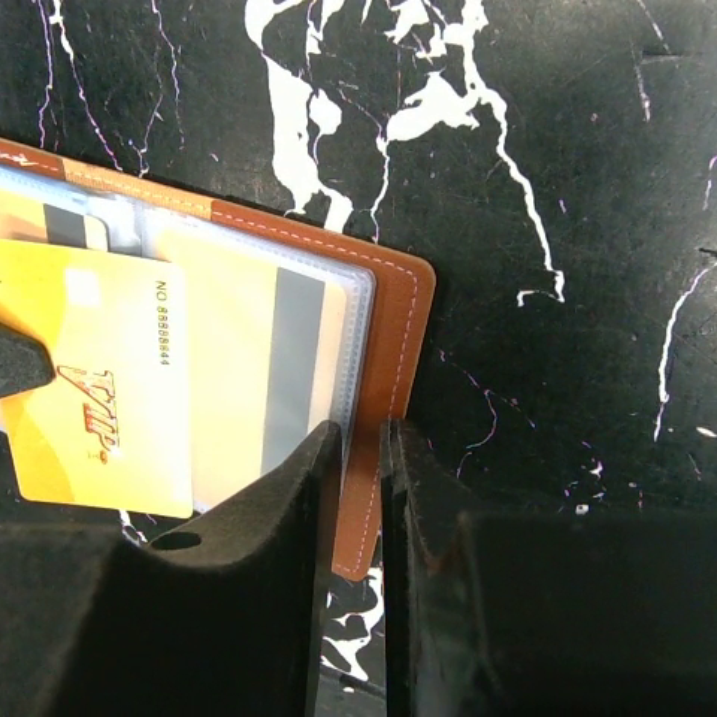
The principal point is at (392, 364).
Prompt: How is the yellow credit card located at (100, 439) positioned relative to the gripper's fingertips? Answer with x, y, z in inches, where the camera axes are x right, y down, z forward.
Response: [-3.1, 0.2, 0.9]

